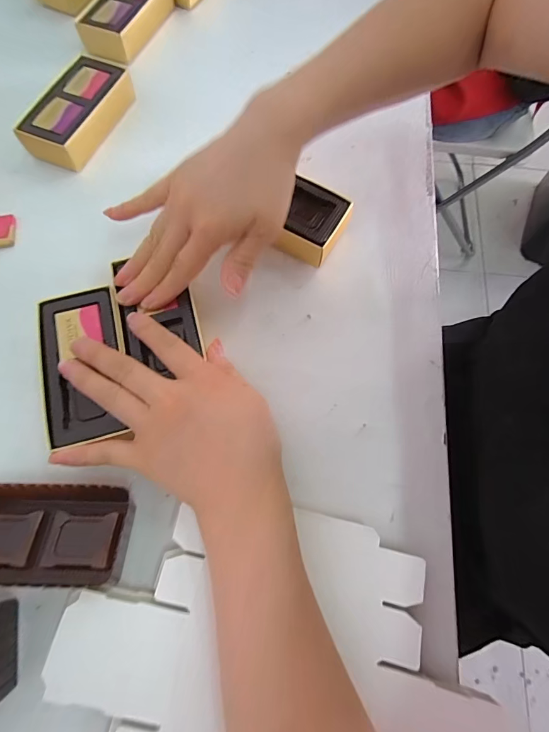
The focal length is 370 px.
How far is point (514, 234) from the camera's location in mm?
1185

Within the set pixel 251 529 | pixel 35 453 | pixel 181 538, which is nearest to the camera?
pixel 251 529

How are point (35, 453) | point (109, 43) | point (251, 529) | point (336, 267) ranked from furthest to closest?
1. point (109, 43)
2. point (336, 267)
3. point (35, 453)
4. point (251, 529)

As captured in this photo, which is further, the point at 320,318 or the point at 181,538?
the point at 320,318

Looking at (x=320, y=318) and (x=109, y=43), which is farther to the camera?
(x=109, y=43)

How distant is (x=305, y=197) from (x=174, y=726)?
1.199 ft

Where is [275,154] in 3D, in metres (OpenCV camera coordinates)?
(0.001, -0.140, 0.239)

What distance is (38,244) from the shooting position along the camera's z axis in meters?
0.33

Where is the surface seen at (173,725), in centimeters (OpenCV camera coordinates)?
(-5.5, 19.6, 21.3)

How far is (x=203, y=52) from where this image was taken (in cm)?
63.4

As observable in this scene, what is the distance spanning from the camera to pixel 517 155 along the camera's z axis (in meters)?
0.78

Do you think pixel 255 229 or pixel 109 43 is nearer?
pixel 255 229

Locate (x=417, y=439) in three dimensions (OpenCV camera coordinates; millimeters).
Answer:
(107, 54, 281)

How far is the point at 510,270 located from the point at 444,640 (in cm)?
120.5

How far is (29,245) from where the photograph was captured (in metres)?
0.33

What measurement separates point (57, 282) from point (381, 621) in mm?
351

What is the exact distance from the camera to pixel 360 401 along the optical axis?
0.944 ft

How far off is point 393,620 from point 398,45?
0.37 m

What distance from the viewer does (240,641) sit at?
19.4 centimetres

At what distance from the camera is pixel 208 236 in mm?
247

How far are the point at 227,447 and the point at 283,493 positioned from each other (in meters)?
0.04

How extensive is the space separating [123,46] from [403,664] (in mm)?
588

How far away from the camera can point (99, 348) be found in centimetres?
25.6
